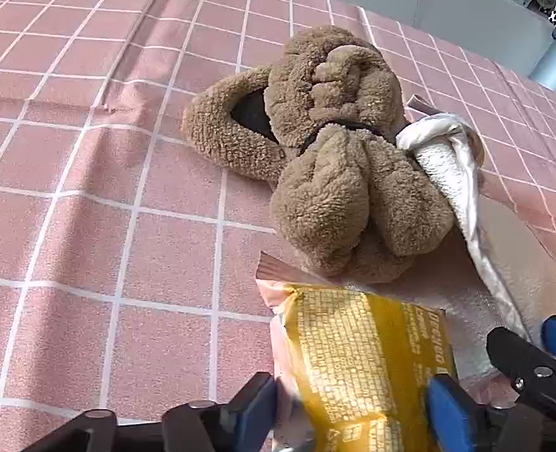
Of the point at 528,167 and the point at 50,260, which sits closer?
the point at 50,260

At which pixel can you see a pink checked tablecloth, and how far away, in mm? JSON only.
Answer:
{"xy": [36, 179], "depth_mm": 205}

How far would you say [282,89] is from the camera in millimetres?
212

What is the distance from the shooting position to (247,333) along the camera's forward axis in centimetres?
18.7

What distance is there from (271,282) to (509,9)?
1549mm

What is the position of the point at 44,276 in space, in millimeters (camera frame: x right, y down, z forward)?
(-96, 18, 176)

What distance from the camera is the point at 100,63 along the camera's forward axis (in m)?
0.273

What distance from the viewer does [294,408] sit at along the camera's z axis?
141 millimetres

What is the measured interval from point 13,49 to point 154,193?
0.161 meters

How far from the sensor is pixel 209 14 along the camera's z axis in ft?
1.147

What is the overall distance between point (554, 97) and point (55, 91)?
51.6 cm

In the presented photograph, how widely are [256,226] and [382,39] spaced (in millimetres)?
274

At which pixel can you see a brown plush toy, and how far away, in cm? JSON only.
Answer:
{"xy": [329, 148], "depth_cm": 18.3}

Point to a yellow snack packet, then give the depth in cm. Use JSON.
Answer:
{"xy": [368, 370], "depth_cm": 13.9}

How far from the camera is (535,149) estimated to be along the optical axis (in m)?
0.363

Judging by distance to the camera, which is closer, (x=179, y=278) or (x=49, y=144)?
(x=179, y=278)

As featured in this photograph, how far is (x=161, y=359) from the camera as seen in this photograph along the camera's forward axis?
0.557ft

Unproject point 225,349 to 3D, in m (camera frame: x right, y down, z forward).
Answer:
(-0.021, 0.047, 0.180)

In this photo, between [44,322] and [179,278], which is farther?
[179,278]

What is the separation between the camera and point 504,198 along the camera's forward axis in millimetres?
298
